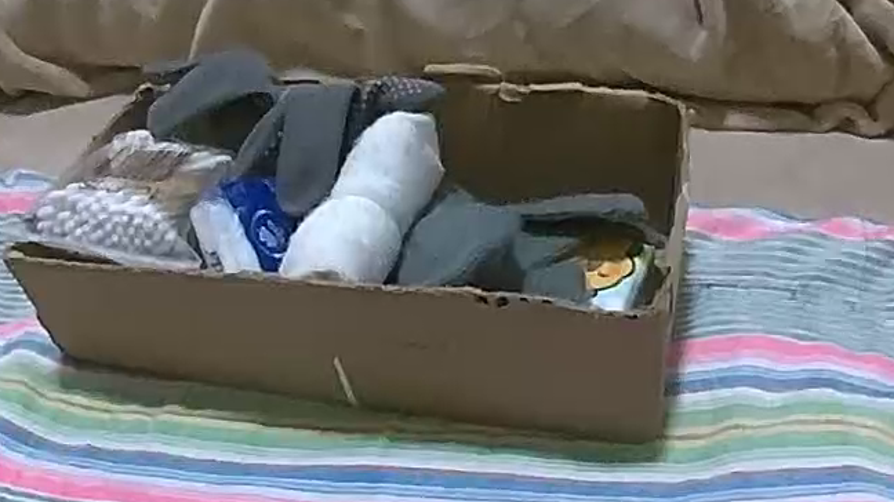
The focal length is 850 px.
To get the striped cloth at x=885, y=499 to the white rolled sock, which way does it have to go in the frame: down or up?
up
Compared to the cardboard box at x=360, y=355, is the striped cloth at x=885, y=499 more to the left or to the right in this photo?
right
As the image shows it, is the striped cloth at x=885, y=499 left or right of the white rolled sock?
right
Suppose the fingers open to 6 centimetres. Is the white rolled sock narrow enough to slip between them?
yep
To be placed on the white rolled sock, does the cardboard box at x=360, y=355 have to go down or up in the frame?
up
